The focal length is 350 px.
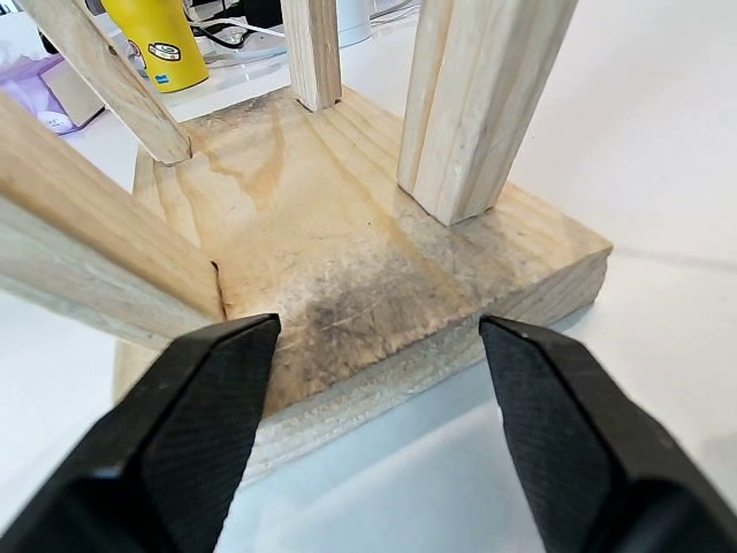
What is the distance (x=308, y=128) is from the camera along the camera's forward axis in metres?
0.222

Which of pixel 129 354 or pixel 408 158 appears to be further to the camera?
pixel 408 158

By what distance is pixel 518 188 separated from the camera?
138mm

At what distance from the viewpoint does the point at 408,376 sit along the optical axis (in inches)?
4.26

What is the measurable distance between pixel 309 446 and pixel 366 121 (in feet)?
0.592

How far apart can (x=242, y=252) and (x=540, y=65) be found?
0.114 m

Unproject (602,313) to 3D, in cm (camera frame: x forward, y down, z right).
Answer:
(12.4, 0.5, 8.0)

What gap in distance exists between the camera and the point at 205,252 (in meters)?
0.139

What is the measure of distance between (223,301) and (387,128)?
0.134m

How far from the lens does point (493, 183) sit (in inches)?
4.80

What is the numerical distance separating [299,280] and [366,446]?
0.058 m

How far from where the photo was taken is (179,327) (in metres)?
0.095

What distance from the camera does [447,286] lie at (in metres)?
0.111

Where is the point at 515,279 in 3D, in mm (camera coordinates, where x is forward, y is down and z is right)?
(108, -6, 43)

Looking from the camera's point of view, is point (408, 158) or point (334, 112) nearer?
point (408, 158)

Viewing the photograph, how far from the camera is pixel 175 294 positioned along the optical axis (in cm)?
9.0

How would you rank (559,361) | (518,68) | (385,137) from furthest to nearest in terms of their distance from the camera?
(385,137) > (518,68) > (559,361)

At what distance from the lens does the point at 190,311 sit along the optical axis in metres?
0.094

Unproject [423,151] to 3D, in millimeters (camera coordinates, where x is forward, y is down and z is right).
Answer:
(130, -55, 18)

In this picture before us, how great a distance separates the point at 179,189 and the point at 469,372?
174 mm

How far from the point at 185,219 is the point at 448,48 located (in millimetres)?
131

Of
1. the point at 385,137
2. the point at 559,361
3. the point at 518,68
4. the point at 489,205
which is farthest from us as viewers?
the point at 385,137

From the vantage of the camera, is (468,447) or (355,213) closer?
(468,447)
